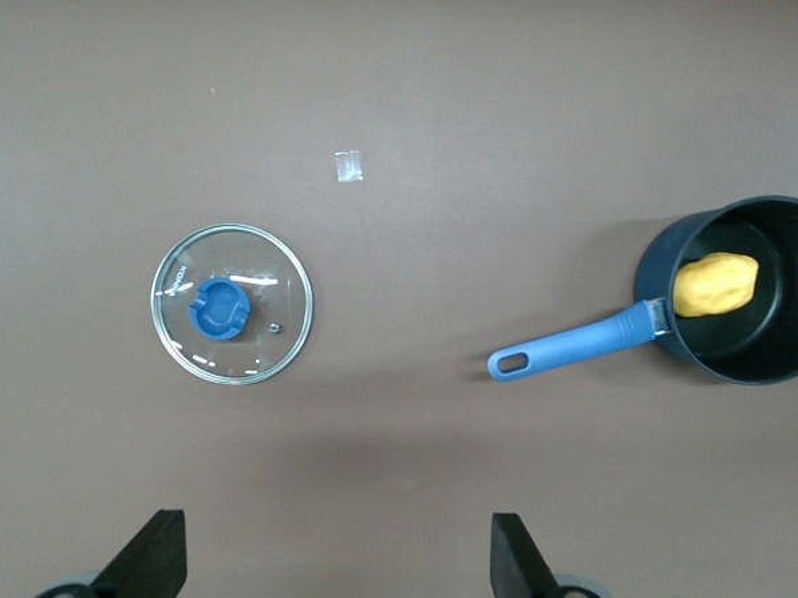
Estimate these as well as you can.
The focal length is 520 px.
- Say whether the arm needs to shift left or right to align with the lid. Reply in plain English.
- It's left for the lid.
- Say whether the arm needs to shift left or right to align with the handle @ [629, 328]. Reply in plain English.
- It's right for the handle.
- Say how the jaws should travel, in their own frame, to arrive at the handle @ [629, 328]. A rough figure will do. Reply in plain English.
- Move the gripper 24 cm to the right, 3 cm up and 31 cm forward.
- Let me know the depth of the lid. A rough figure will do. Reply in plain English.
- Maybe 51 cm.
